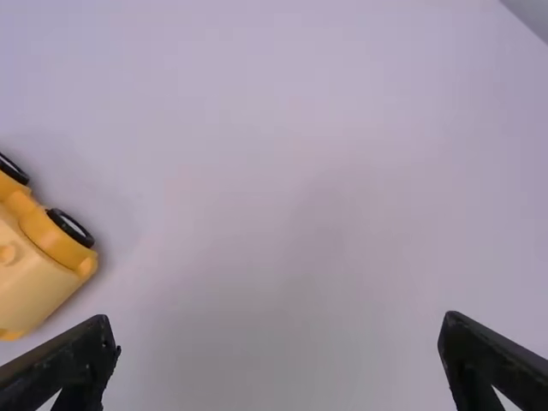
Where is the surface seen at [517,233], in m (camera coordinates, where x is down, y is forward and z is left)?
(0.017, 0.236, -0.173)

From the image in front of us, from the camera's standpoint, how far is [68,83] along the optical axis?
0.646 ft

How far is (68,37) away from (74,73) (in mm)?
24

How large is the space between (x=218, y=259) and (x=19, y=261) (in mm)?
93

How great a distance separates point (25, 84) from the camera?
192 millimetres

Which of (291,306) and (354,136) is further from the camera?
(354,136)

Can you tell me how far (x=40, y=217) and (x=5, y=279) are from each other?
1.16 inches

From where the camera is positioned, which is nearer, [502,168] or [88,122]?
[88,122]

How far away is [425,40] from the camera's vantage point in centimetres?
25.4

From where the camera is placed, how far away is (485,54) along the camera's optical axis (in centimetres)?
26.3

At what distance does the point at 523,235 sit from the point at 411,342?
0.385ft

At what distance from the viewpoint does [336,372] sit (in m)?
0.195

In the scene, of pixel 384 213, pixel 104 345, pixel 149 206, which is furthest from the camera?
pixel 384 213

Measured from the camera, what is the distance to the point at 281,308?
196 millimetres

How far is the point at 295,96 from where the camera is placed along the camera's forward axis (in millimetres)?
223

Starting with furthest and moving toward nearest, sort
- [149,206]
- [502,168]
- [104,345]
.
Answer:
[502,168], [149,206], [104,345]

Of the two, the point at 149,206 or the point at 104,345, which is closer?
the point at 104,345

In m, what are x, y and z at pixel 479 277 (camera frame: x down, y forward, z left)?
(0.046, 0.224, -0.138)

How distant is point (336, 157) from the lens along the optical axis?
0.724 feet

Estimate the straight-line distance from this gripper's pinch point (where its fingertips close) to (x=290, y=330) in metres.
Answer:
0.106

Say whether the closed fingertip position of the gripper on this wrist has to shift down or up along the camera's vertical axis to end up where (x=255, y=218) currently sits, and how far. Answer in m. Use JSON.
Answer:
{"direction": "up", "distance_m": 0.029}

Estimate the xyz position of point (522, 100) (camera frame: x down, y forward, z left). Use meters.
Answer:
(-0.086, 0.261, -0.195)

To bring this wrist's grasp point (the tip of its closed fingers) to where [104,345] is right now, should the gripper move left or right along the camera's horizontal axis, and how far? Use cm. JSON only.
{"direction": "left", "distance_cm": 4.7}

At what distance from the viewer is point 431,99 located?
0.244m

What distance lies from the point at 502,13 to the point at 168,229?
31.5 cm

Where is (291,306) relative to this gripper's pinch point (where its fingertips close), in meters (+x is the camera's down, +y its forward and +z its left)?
(0.022, 0.102, -0.009)

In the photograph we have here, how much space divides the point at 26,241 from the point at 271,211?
12.3cm
